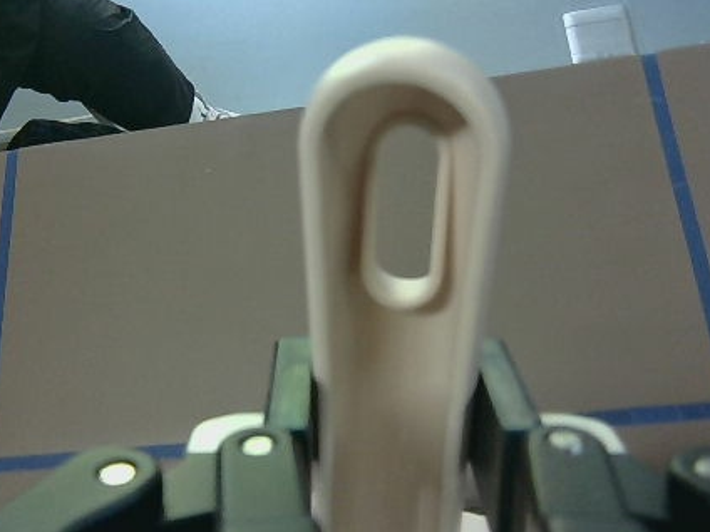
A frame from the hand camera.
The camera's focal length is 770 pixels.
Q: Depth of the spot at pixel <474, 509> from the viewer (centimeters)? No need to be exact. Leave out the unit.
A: 20
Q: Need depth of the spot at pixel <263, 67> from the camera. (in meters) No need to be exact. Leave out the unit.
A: 1.47
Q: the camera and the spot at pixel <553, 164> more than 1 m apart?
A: no
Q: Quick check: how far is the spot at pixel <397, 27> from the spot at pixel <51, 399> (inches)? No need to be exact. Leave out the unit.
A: 44
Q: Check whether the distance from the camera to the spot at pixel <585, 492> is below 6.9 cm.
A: no
